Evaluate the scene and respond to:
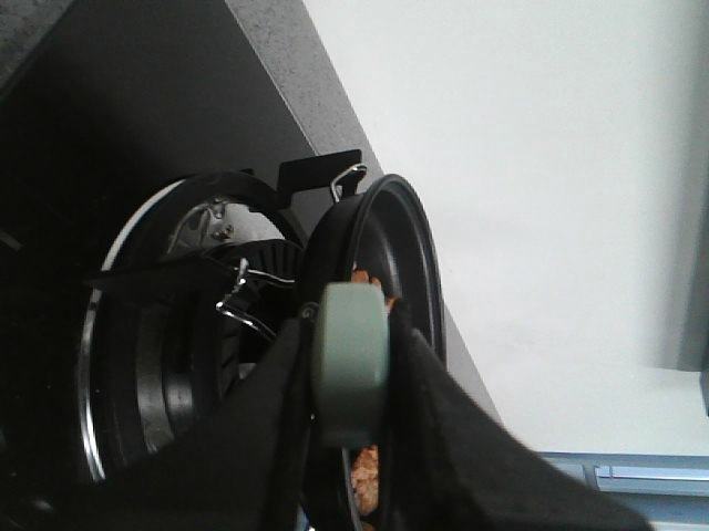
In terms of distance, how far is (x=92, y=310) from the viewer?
0.631 feet

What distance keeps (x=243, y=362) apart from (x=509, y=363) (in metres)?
0.704

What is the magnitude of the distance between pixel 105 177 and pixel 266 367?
14.8cm

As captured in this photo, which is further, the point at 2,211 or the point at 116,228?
the point at 116,228

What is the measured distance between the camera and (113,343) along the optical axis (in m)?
0.190

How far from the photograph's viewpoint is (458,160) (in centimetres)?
51.4

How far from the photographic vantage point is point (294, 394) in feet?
0.299

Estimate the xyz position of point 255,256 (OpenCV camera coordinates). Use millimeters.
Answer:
(-41, 6, 220)

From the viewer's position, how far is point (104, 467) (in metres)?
0.189

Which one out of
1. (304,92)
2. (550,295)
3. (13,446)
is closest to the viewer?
(13,446)

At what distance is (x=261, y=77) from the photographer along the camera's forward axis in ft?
1.103

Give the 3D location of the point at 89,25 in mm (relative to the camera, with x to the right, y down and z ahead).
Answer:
(-104, -84, 214)

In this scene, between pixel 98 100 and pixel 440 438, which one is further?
pixel 98 100

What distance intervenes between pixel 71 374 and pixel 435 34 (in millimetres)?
339

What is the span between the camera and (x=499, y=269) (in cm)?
64.9

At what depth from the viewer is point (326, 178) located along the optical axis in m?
0.283

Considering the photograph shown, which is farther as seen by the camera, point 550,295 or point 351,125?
point 550,295

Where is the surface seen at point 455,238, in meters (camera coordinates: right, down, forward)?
(0.113, -0.003, 0.613)

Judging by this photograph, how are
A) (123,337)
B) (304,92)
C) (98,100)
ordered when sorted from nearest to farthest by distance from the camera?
(123,337) → (98,100) → (304,92)

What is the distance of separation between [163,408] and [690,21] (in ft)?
1.315

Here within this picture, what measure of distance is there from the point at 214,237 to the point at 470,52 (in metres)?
0.268

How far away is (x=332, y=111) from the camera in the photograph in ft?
1.434

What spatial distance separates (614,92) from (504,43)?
0.317 ft
